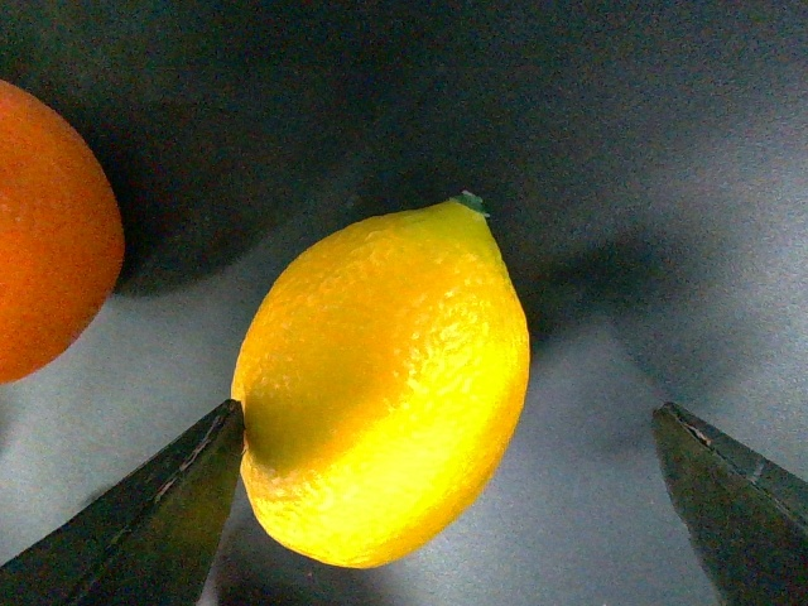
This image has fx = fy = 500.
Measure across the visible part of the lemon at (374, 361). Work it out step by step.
Physical size ≈ 6.5 cm
Edges: (345, 229), (417, 548)
Apparent size = √((417 - 345)² + (548 - 229)²) = 327 px
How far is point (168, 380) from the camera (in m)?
0.196
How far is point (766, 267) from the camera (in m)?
0.118
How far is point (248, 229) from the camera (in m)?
0.165
